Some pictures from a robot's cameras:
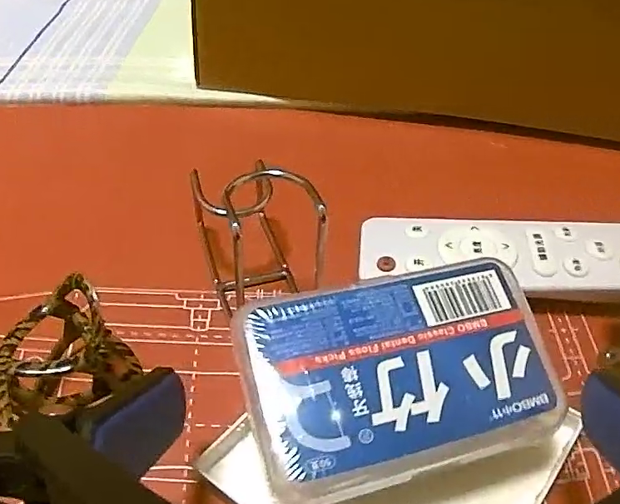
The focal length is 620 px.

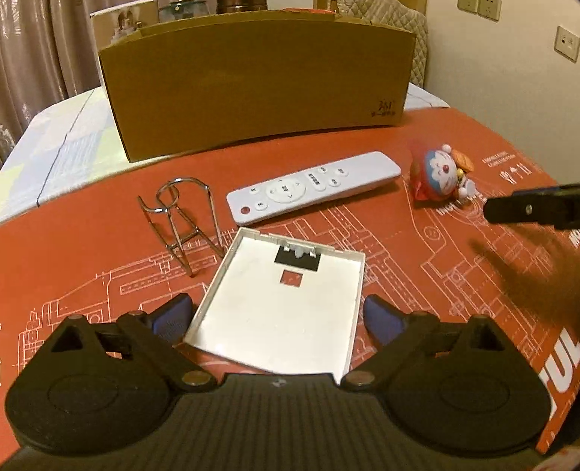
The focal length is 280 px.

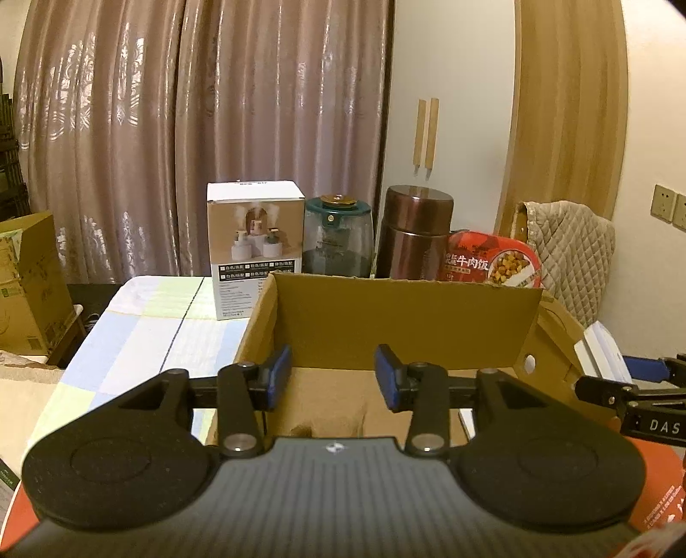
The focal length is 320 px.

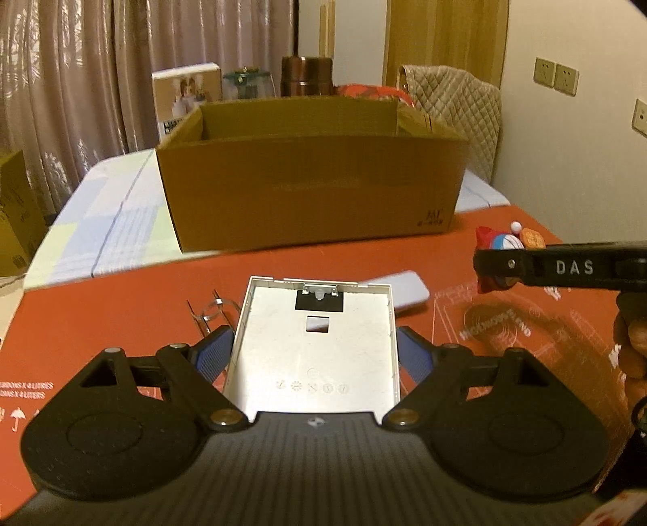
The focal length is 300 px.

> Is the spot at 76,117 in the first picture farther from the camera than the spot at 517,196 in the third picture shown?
no
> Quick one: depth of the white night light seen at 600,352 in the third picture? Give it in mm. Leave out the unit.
165
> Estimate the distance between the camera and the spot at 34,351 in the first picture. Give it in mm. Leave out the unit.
200
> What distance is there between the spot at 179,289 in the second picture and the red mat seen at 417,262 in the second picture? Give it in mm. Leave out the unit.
160
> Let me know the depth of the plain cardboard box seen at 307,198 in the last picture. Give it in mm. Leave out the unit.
306
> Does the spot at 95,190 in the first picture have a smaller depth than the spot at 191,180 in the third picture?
yes
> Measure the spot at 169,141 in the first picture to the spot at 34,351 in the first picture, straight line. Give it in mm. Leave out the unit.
129
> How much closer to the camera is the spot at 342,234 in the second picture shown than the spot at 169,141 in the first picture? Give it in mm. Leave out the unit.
91
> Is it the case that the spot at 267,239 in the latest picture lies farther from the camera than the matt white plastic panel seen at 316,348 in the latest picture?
yes
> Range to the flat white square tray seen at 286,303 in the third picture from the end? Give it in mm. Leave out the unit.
158
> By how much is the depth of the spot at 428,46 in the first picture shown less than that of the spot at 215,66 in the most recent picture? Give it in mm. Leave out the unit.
191
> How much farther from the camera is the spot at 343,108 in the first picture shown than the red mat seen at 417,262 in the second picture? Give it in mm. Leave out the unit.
133
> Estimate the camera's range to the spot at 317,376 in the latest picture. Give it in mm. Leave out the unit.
138
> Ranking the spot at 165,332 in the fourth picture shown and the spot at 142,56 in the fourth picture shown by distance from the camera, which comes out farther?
spot at 142,56 in the fourth picture shown
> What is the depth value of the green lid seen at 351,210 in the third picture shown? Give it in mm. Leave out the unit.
461
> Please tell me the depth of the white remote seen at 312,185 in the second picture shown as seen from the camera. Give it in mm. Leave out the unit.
213
